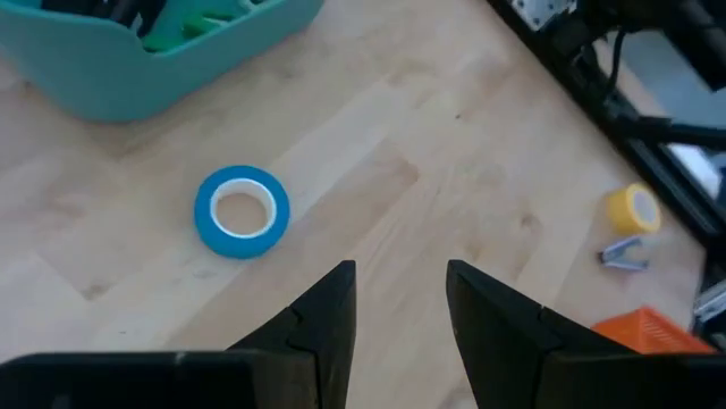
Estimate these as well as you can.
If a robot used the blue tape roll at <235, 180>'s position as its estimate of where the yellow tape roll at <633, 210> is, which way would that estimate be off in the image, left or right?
left

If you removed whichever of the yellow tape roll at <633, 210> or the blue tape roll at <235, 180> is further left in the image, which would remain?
the yellow tape roll

